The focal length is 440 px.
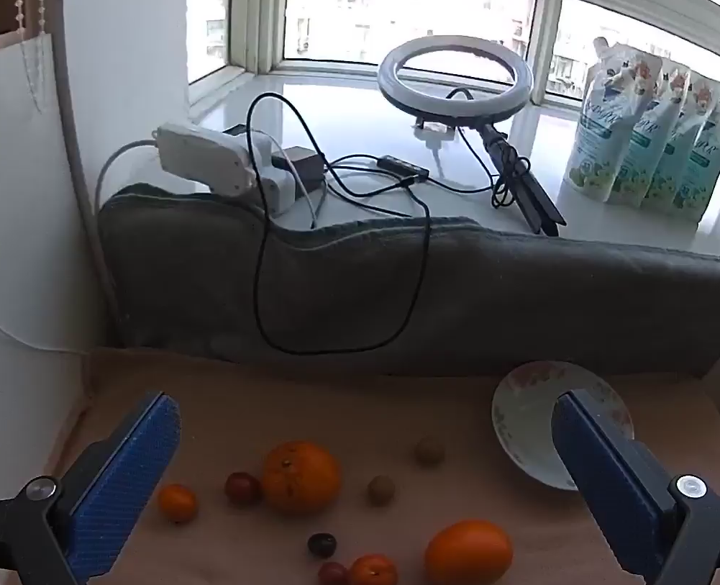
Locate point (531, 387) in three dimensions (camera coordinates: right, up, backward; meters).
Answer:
(0.201, -0.114, -0.487)

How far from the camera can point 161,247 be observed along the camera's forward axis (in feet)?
1.35

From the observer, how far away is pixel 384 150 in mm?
595

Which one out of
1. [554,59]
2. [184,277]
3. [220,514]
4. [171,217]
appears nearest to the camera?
[220,514]

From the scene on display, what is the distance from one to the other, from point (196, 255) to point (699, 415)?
2.188 ft

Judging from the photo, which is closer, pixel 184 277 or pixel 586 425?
pixel 586 425

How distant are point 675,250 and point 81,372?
0.71m

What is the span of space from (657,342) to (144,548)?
24.26 inches

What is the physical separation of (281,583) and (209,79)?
2.867ft

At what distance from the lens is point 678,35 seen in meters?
0.83

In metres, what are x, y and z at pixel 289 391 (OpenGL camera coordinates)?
(-0.079, -0.112, -0.483)

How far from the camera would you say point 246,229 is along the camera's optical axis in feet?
1.30

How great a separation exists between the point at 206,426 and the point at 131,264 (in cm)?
18.8

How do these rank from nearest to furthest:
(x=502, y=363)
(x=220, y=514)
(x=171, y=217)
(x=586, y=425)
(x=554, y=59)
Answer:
(x=586, y=425) → (x=220, y=514) → (x=171, y=217) → (x=502, y=363) → (x=554, y=59)

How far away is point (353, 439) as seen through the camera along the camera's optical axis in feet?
1.45

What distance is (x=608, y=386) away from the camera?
47.1cm

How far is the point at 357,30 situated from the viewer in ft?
3.18

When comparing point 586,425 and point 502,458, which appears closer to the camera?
point 586,425

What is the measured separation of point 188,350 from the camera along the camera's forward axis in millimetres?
489

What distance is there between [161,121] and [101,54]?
17.7 centimetres

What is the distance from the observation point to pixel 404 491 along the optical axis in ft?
1.31

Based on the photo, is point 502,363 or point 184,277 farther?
point 502,363

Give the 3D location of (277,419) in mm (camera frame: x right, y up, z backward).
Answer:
(-88, -136, -453)
